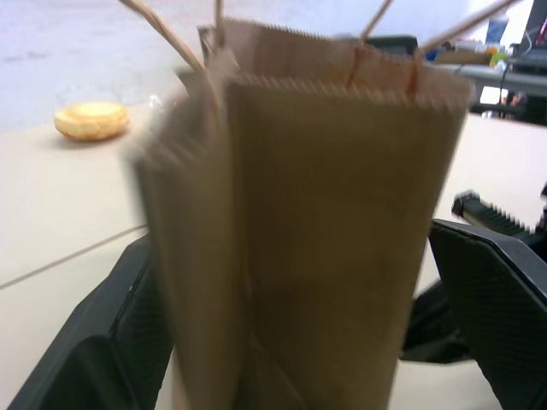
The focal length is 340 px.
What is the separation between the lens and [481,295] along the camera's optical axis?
74mm

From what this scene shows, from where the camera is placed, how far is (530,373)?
2.49 inches

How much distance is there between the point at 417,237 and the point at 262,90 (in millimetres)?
45

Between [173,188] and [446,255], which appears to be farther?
[446,255]

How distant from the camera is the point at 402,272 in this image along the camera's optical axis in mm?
77

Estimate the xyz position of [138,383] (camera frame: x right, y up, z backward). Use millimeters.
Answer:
(-25, -33, -62)

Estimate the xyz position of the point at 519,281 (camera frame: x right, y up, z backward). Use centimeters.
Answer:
(4.7, -1.4, -6.4)

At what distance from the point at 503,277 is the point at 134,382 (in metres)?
0.074

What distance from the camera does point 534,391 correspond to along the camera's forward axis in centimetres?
6.3

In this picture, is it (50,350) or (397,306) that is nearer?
(50,350)

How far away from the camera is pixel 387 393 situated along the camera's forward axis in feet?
0.340

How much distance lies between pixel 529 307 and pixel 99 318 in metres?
0.077

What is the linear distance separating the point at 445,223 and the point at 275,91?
0.195ft

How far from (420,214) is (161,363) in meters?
0.062

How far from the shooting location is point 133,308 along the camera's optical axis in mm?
61

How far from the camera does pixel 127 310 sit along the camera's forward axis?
0.060 meters

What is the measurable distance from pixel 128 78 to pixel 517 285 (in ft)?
2.568

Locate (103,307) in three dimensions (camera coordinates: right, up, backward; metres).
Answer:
(-0.030, -0.018, -0.061)

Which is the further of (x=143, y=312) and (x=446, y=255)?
(x=446, y=255)

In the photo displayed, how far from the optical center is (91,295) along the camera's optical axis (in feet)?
0.209

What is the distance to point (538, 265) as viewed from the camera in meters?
0.067
